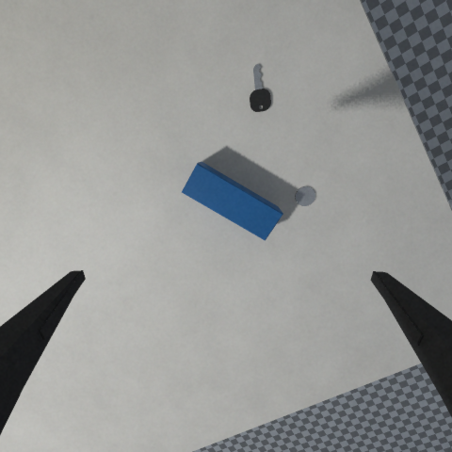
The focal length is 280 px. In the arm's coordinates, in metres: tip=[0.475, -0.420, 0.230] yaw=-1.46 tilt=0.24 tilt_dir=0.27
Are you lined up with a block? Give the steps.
Block: pixel (232, 201)
Going straight down, the gripper lands at: (230, 202)
Gap right in the picture ≈ 0.001 m
Gap up in the picture ≈ 0.002 m
Picture right, in the arm's axes = (cos(yaw), sin(yaw)) = (cos(-1.46), sin(-1.46)) = (0.111, -0.994)
Picture up, in the arm's axes = (-sin(yaw), cos(yaw)) = (0.994, 0.111)
Move = gap right × picture right + gap up × picture up = 0.001 × (0.111, -0.994) + 0.002 × (0.994, 0.111) = (0.002, -0.001) m
Target = tip + move = (0.475, -0.420) + (0.002, -0.001) = (0.477, -0.421) m
Length of the move = √(0.002² + (-0.001)²) = 0.002 m
Lined up (within 0.02 m)? 0.002 < 0.02, so yes
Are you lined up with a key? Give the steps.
Key: pixel (259, 93)
Going straight down, the gripper lands at: (230, 202)
Gap right in the picture ≈ 0.026 m
Gap up in the picture ≈ 0.095 m
Picture right, in the arm's axes = (cos(yaw), sin(yaw)) = (cos(-1.46), sin(-1.46)) = (0.111, -0.994)
Picture up, in the arm's axes = (-sin(yaw), cos(yaw)) = (0.994, 0.111)
Move = gap right × picture right + gap up × picture up = 0.026 × (0.111, -0.994) + 0.095 × (0.994, 0.111) = (0.097, -0.015) m
Target = tip + move = (0.475, -0.420) + (0.097, -0.015) = (0.572, -0.435) m
Length of the move = √(0.097² + (-0.015)²) = 0.098 m
Lined up (within 0.02 m)? 0.098 ≥ 0.02, so no
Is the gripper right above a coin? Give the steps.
Coin: pixel (305, 196)
Going straight down, the gripper lands at: (230, 202)
Gap right in the picture ≈ 0.074 m
Gap up in the picture ≈ 0.001 m
Picture right, in the arm's axes = (cos(yaw), sin(yaw)) = (cos(-1.46), sin(-1.46)) = (0.111, -0.994)
Picture up, in the arm's axes = (-sin(yaw), cos(yaw)) = (0.994, 0.111)
Move = gap right × picture right + gap up × picture up = 0.074 × (0.111, -0.994) + 0.001 × (0.994, 0.111) = (0.009, -0.073) m
Target = tip + move = (0.475, -0.420) + (0.009, -0.073) = (0.484, -0.493) m
Length of the move = √(0.009² + (-0.073)²) = 0.074 m
Lined up (within 0.02 m)? 0.074 ≥ 0.02, so no
